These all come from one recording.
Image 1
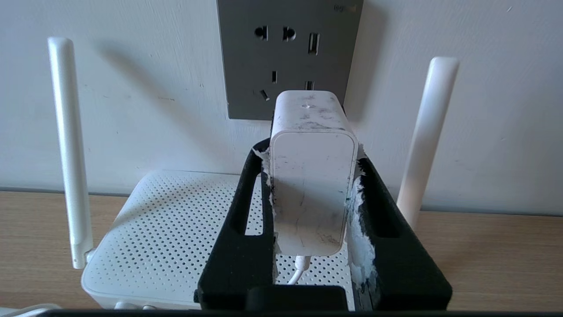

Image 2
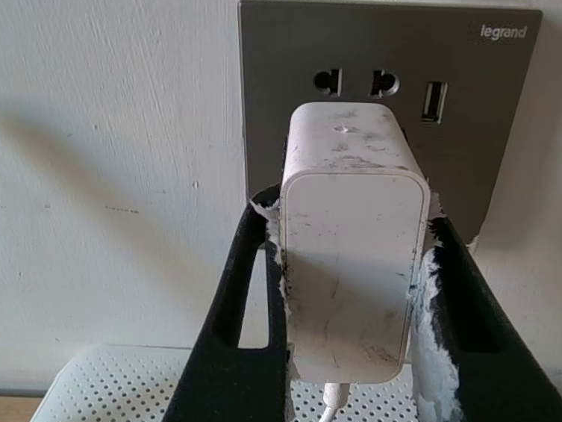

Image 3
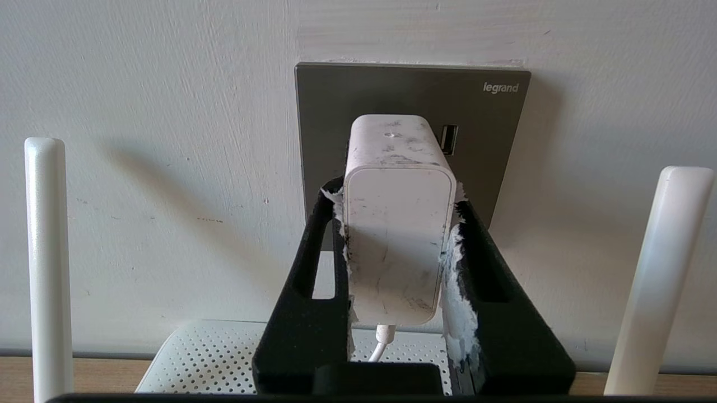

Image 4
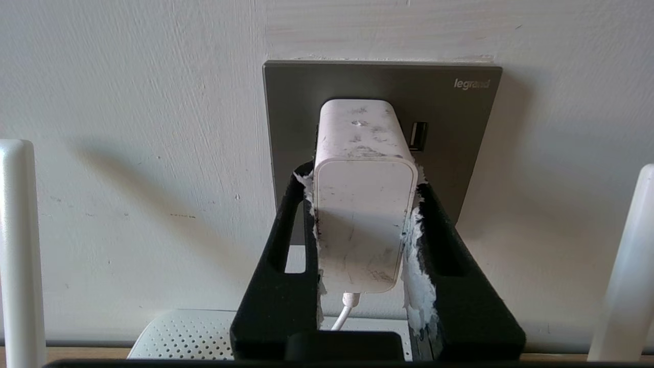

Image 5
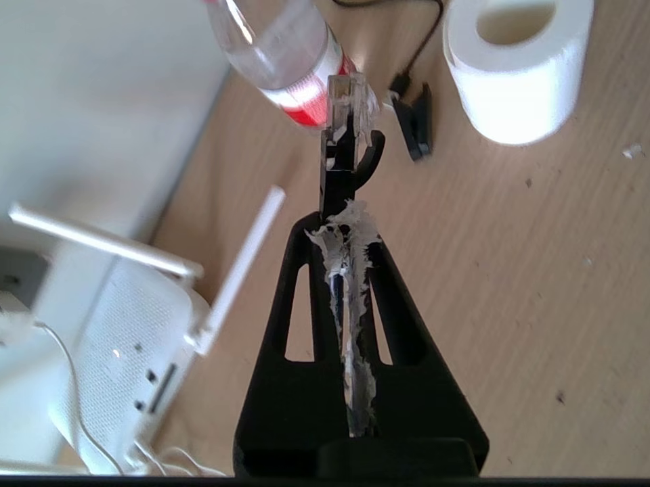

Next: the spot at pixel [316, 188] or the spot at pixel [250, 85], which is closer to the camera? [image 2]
The spot at pixel [316, 188] is nearer the lens.
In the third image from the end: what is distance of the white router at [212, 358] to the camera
It's roughly 215 mm from the lens.
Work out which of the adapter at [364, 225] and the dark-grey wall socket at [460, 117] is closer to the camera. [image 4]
The adapter is closer.
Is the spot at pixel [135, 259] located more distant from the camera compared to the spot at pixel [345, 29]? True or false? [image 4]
true
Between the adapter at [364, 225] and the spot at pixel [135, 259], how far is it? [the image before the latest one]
About 156 mm apart.
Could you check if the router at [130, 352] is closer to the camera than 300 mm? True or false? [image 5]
false
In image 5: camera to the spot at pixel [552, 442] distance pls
Close to 297 mm.
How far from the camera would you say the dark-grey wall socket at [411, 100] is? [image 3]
Estimated at 146 mm.
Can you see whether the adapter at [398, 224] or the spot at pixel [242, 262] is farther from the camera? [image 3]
The spot at pixel [242, 262] is farther.
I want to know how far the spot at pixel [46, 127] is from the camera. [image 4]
Roughly 151 mm from the viewpoint.
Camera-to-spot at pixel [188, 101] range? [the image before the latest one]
The camera is 144 mm from the spot at pixel [188, 101].
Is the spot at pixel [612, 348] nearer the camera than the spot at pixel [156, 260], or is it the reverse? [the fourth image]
The spot at pixel [612, 348] is nearer the lens.
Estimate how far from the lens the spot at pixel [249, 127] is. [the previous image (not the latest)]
I'd estimate 149 mm.
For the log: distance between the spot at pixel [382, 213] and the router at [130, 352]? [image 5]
It's about 286 mm.
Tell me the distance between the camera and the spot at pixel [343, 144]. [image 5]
It's roughly 109 mm from the lens.
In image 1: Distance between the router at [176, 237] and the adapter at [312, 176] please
approx 175 mm
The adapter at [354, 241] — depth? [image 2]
100 mm, roughly.
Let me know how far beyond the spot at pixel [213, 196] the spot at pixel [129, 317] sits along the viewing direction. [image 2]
by 37 mm
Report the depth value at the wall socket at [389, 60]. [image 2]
Estimated at 151 mm.
